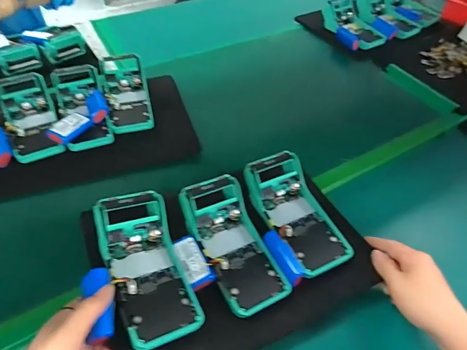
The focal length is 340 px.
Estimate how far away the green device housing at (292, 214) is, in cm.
47.1
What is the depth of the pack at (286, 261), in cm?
42.6
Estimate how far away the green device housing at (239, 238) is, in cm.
43.3
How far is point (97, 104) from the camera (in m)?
0.60
